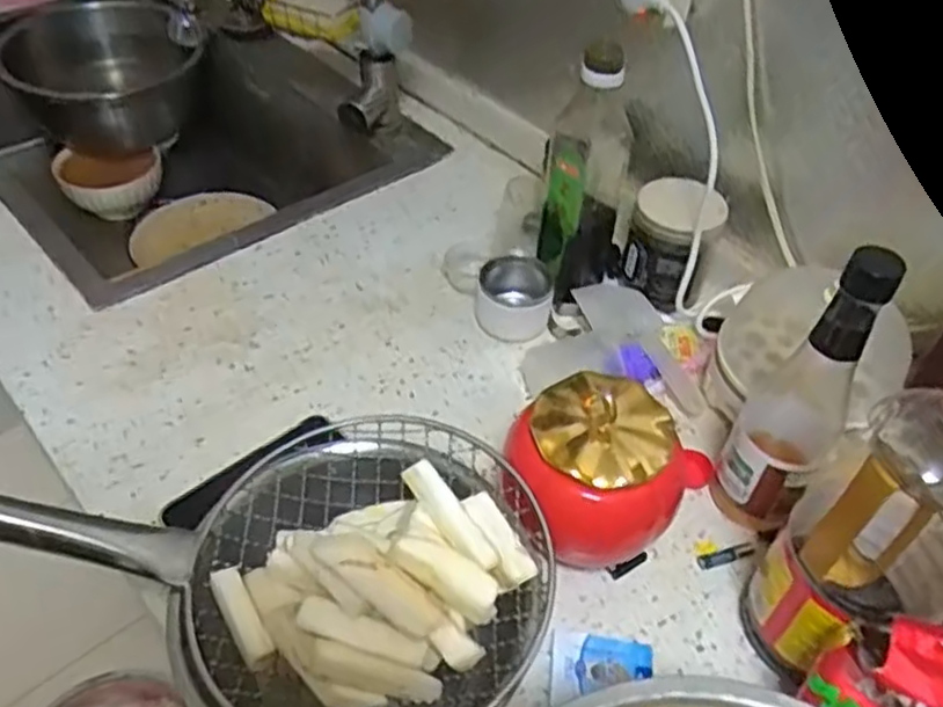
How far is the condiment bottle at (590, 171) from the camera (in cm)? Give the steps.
Opposite edges: (598, 39), (572, 301)
Physical size ≈ 23.3 cm
Size in the image = √((598 − 572)² + (301 − 39)²) = 263 px
Focal length ≈ 800 px
Distance from the camera = focal length × physical size / size in the image = 800 × 23.3 / 263 = 70.9 cm
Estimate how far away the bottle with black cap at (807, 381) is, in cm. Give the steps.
Opposite edges: (905, 264), (720, 510)
Physical size ≈ 21.0 cm
Size in the image = √((905 − 720)² + (510 − 264)²) = 308 px
Distance from the camera = focal length × physical size / size in the image = 800 × 21.0 / 308 = 54.5 cm
